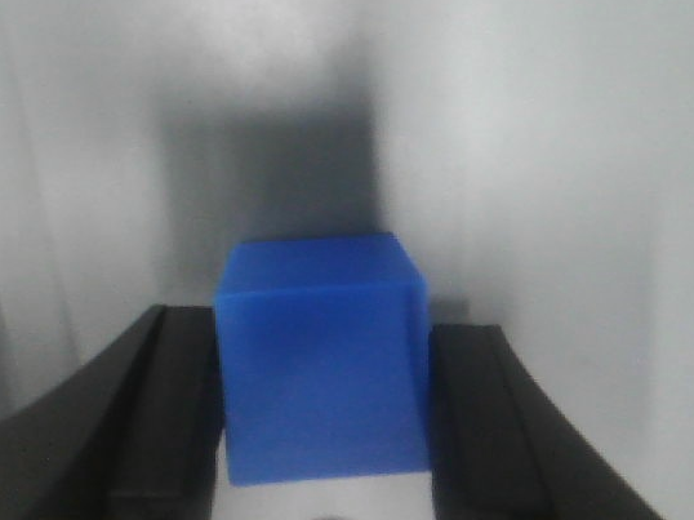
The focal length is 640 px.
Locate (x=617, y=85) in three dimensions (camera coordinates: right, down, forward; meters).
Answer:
(0.054, -0.035, 0.134)

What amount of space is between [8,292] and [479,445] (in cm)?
8.9

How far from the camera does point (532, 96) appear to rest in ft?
0.43

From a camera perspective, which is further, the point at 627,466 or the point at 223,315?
the point at 627,466

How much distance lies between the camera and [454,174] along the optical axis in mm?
132

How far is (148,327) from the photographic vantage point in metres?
0.11

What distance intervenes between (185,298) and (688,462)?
0.12m

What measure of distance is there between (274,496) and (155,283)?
56 millimetres

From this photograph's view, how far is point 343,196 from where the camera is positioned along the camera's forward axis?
12.9cm

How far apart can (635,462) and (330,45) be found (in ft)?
0.39

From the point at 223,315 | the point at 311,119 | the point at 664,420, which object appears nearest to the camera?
the point at 223,315

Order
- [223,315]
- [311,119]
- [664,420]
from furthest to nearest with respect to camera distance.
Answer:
[664,420]
[311,119]
[223,315]

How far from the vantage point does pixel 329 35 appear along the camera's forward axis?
0.12m

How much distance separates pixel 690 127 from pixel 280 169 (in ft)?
0.28

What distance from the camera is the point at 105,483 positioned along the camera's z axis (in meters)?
0.08

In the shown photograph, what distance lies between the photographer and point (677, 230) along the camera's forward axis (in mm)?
146

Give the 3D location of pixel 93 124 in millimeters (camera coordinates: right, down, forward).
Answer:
(-46, -25, 115)

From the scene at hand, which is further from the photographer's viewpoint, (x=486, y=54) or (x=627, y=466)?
(x=627, y=466)

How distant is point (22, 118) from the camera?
0.374ft

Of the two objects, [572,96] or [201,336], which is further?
[572,96]

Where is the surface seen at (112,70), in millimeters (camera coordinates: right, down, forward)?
(-42, -34, 113)

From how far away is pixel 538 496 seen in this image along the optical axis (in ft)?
0.26

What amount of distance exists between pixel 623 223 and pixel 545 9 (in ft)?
0.16
